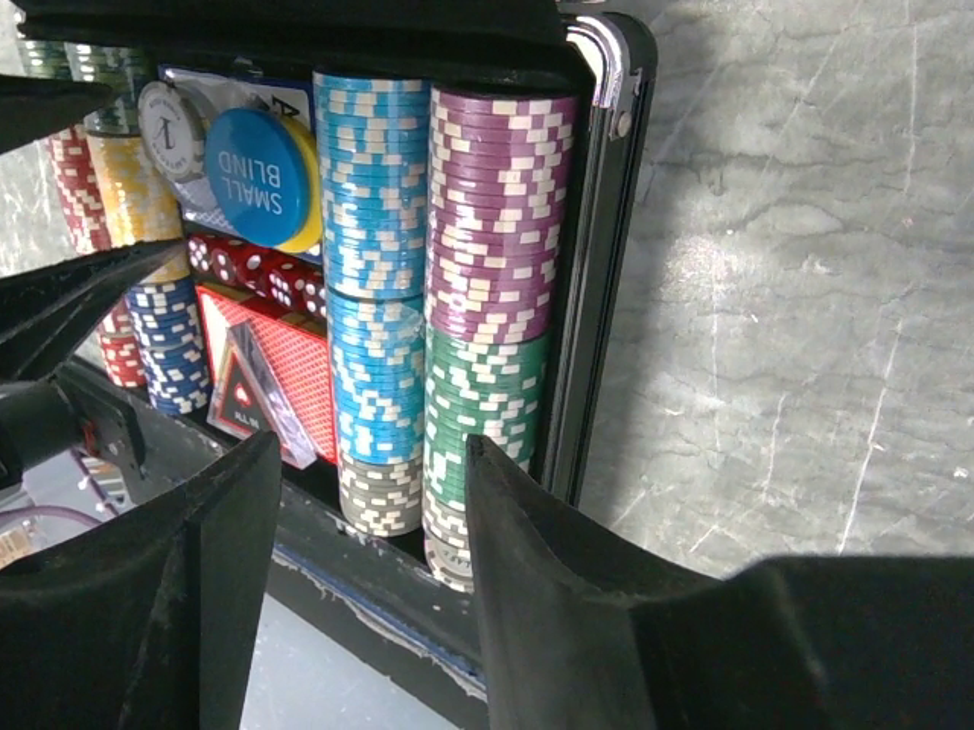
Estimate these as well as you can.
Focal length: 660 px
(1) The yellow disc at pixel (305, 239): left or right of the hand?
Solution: Left.
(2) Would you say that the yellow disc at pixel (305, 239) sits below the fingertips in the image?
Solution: No.
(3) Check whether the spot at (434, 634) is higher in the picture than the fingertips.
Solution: No.
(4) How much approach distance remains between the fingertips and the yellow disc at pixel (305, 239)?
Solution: 0.108 metres.
